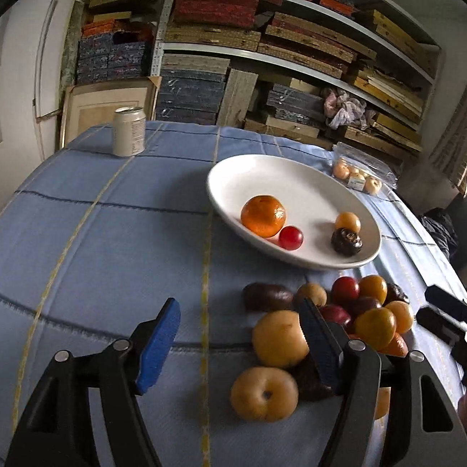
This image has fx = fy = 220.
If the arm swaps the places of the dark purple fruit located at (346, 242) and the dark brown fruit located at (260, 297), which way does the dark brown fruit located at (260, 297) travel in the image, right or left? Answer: right
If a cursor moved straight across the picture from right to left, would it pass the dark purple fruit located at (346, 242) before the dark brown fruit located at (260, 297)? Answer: yes
